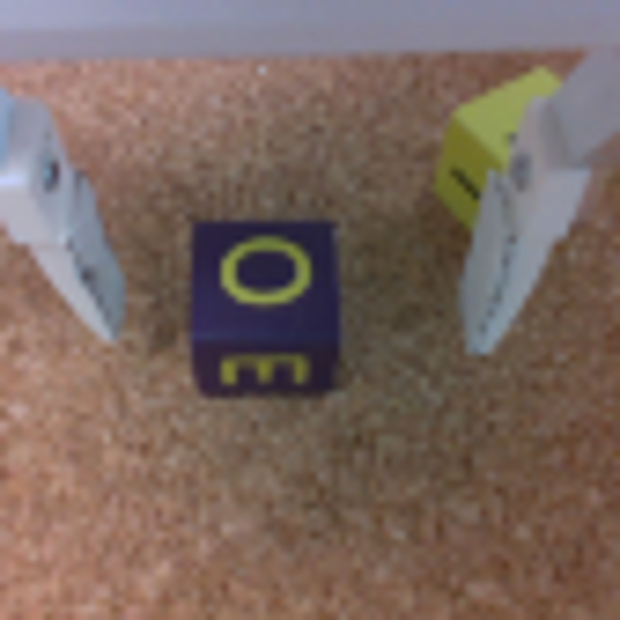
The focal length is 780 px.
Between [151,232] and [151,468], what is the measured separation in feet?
0.236

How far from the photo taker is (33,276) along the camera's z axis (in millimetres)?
218

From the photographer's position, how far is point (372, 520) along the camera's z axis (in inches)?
7.42

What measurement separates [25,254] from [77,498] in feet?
0.244

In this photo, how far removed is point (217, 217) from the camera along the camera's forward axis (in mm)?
232

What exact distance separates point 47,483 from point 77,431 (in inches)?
0.56

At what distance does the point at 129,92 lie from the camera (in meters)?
0.255

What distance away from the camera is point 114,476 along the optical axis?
19.1 cm

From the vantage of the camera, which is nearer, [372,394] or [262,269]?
[262,269]

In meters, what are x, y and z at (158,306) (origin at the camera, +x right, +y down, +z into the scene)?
(-0.044, -0.001, 0.216)

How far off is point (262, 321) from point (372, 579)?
66 millimetres

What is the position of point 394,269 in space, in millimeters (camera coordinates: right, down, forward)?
(23, -12, 226)

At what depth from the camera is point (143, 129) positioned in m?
0.248

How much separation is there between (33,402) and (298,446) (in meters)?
0.069

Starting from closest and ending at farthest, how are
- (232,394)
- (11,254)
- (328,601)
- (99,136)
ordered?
(328,601) → (232,394) → (11,254) → (99,136)

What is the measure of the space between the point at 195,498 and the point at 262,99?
0.135 m

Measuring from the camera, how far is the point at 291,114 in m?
0.254

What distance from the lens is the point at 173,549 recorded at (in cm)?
18.3

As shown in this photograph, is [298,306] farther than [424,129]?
No

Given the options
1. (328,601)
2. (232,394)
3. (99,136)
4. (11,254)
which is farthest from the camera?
(99,136)

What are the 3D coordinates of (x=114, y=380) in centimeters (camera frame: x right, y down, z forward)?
(-5.3, 1.8, 20.4)

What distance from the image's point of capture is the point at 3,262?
0.220 meters

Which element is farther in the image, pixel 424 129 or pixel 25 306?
pixel 424 129
